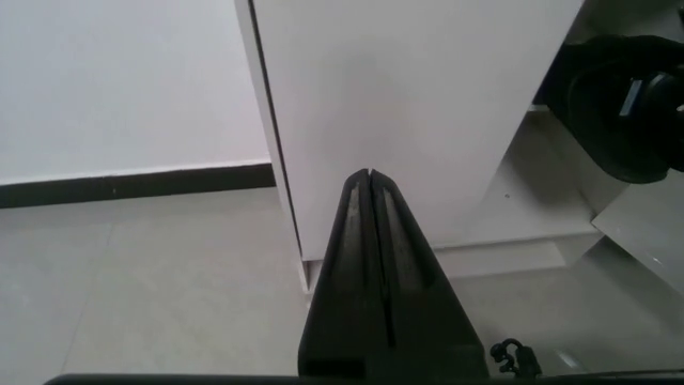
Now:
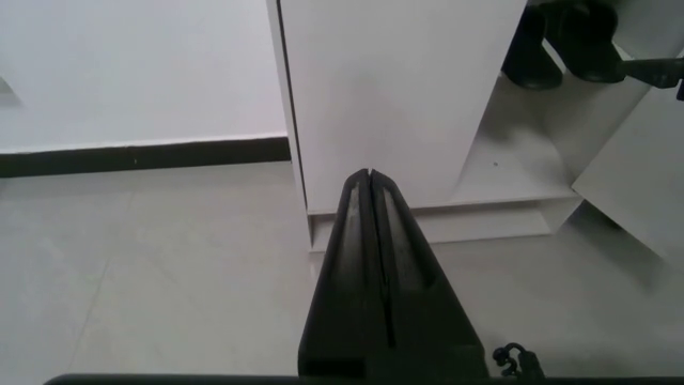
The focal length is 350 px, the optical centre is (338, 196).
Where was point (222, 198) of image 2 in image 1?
[209, 231]
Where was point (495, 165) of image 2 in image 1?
[509, 199]
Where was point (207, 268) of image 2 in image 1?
[192, 314]
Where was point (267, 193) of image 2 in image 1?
[258, 224]
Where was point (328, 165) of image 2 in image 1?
[323, 214]
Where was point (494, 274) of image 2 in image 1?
[507, 316]
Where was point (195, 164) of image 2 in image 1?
[179, 192]
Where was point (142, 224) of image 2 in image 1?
[121, 261]
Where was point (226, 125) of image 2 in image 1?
[212, 152]
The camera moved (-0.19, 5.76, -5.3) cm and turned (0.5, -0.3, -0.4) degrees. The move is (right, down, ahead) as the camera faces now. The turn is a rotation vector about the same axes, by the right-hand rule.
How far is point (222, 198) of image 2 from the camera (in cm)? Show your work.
Match in image 1: (209, 231)
Lens distortion: small
With the camera's turn undone = (209, 231) rotated by (-0.5, 0.3, 0.4) degrees = (211, 233)
Parallax in y = 233 - 198 = 35 px
Pixels from centre = 233 - 196 = 37 px
Depth = (focal length * move down - pixels from centre * move ahead) / parallax = (350 * 5.76 - 37 * (-5.3)) / 35 = (2016 - (-196.1)) / 35 = 2212.1 / 35 = 63.2 cm
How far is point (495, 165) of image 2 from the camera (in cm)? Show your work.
Match in image 1: (509, 199)
Lens distortion: small
With the camera's turn undone = (509, 199) rotated by (-0.5, 0.3, 0.4) degrees = (511, 203)
Parallax in y = 203 - 165 = 38 px
Pixels from centre = 203 - 196 = 7 px
Depth = (focal length * move down - pixels from centre * move ahead) / parallax = (350 * 5.76 - 7 * (-5.3)) / 38 = (2016 - (-37.1)) / 38 = 2053.1 / 38 = 54.0 cm
